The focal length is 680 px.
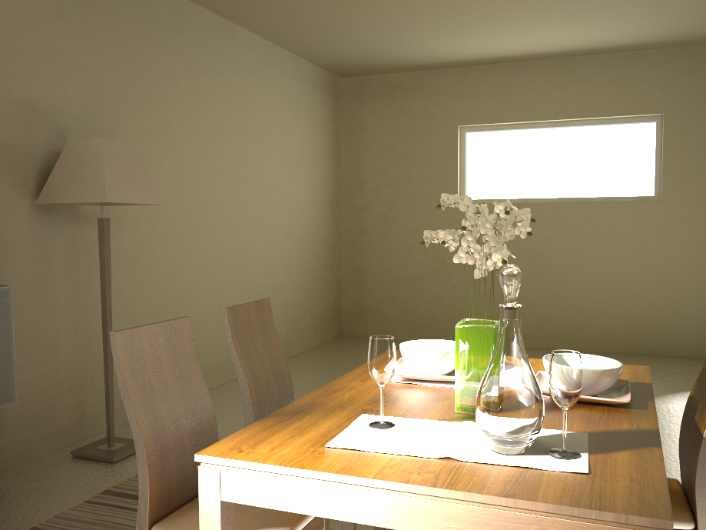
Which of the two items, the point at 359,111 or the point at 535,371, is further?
the point at 359,111

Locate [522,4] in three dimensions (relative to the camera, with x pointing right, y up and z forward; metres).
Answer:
(1.30, 2.00, 5.25)

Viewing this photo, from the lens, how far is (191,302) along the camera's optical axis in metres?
5.22

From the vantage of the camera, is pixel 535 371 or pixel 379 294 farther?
pixel 379 294

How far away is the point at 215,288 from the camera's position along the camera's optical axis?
5519 mm

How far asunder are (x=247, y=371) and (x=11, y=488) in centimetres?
181

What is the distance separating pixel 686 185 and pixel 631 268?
93 cm

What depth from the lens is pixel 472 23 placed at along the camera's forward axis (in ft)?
18.8

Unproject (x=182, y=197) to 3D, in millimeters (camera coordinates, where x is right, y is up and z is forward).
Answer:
(-1270, 503, 5093)

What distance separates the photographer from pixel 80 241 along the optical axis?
415cm

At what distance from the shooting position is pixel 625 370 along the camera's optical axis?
2423mm

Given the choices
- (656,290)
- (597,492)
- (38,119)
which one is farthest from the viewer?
(656,290)

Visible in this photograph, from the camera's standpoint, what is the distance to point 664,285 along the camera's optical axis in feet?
22.0

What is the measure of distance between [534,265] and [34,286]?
16.3ft

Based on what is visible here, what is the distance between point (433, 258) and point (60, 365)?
14.6ft

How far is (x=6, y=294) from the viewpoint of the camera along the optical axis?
3.21 meters

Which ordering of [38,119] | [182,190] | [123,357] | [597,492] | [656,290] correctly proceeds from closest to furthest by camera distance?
[597,492] < [123,357] < [38,119] < [182,190] < [656,290]

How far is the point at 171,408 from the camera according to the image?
2.04 m

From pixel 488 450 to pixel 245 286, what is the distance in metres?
4.58

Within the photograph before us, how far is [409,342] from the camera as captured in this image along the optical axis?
2404mm

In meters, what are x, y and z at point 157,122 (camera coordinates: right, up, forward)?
(-1.37, 1.00, 4.82)

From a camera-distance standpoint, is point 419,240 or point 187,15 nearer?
point 187,15

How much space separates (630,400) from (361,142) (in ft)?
20.3
